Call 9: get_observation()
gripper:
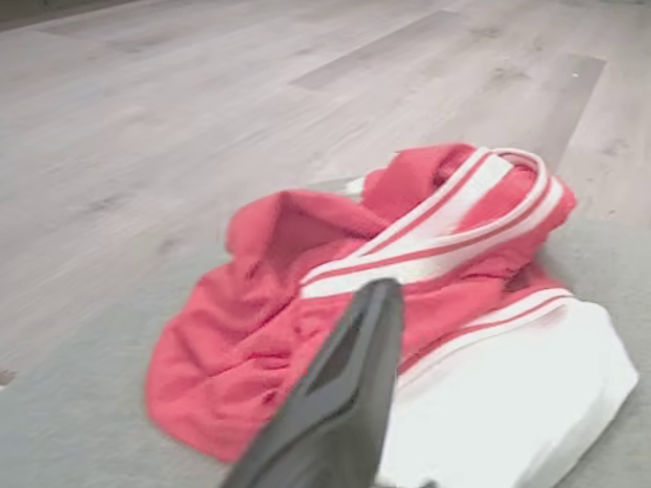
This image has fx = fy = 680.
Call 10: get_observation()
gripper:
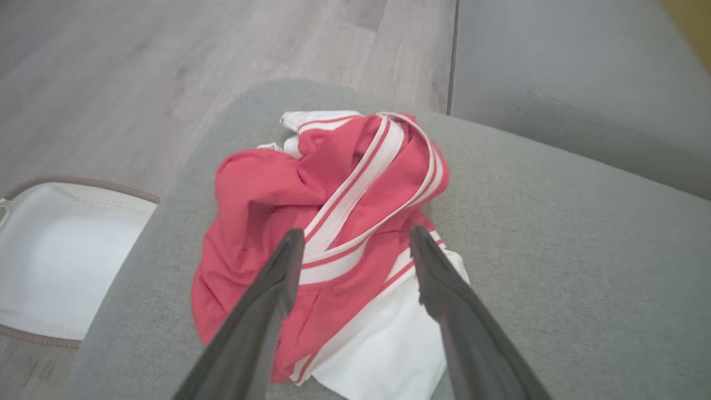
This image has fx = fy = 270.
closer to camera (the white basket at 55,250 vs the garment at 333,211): the garment
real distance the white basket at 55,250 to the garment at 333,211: 54.7 centimeters
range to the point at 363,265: 18.5 centimeters
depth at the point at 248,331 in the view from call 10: 6.4 centimeters
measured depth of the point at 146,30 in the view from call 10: 80.2 centimeters
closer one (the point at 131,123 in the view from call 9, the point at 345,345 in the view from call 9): the point at 345,345 in the view from call 9
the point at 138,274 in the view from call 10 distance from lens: 20.8 centimeters
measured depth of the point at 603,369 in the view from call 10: 20.8 centimeters
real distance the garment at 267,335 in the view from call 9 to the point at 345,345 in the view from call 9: 20.7 centimeters
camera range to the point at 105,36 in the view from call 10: 76.6 centimeters
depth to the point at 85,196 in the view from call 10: 43.9 centimeters
